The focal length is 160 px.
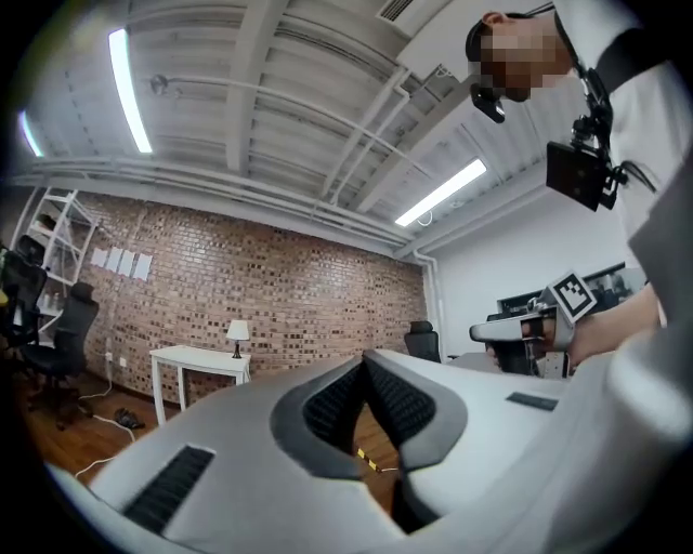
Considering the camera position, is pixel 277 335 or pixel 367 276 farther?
pixel 367 276

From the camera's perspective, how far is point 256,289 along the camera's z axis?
5.471 feet

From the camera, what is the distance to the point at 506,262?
6.345ft

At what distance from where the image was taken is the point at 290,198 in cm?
197.4

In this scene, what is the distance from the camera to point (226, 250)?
1585 mm

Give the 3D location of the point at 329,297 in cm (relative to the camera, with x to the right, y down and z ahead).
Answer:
(-34.4, 30.4, 210.6)

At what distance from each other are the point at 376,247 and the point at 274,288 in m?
1.732

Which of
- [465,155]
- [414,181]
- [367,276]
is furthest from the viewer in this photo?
[367,276]

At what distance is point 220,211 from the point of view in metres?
1.601

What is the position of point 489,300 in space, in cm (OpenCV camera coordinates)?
(207.3, 40.9, 209.1)

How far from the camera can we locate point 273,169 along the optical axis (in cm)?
169.3

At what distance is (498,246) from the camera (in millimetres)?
2046

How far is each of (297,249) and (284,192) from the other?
73.3 centimetres

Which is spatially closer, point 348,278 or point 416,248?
point 348,278

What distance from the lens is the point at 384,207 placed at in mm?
2411

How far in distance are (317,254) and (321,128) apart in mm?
1497

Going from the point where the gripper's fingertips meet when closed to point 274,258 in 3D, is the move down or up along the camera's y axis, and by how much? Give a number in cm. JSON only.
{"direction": "up", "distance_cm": 24.9}

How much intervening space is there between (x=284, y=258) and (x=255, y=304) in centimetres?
66.2

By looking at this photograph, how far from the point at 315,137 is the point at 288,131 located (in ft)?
0.938

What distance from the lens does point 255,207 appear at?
1.847 m

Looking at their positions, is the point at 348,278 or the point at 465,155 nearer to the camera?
the point at 465,155

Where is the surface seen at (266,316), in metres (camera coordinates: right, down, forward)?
(-0.992, 0.476, 1.652)

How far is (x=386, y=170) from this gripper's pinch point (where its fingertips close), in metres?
1.903

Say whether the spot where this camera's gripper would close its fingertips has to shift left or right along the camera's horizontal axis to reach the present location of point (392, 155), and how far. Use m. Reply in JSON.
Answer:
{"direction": "right", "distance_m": 0.382}

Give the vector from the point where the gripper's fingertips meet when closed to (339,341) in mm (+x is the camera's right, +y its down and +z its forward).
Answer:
(-220, 820, 1896)

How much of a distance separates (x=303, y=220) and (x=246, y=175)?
95.6 centimetres

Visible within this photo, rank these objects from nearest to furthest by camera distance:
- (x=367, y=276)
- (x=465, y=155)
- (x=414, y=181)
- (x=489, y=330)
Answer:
(x=489, y=330) < (x=465, y=155) < (x=414, y=181) < (x=367, y=276)
